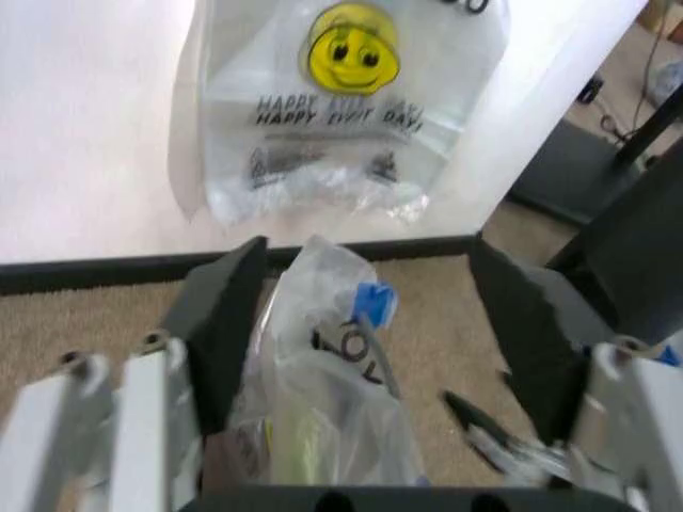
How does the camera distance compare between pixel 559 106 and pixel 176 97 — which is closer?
pixel 176 97

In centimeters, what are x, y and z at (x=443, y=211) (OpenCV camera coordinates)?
(21.9, -7.3, 73.9)

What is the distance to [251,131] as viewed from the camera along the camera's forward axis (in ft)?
1.276

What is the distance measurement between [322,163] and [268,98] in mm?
121

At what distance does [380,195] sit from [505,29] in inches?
8.89

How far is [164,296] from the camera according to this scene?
57.1 cm

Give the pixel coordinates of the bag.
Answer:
[321, 394]

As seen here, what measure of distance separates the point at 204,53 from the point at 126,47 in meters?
0.109

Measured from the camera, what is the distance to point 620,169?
1.307m

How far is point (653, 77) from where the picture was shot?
210.3 centimetres

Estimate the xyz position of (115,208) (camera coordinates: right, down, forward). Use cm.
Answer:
(-30.6, -5.0, 46.8)

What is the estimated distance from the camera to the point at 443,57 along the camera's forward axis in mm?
392

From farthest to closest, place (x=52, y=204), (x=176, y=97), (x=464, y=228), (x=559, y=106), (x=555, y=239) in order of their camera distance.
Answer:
(x=555, y=239) → (x=464, y=228) → (x=559, y=106) → (x=52, y=204) → (x=176, y=97)

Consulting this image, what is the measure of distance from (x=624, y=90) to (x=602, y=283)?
1696 millimetres

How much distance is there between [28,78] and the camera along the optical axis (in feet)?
1.103

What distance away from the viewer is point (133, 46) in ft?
1.141

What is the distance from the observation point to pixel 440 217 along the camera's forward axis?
0.749 metres

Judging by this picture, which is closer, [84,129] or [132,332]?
[84,129]
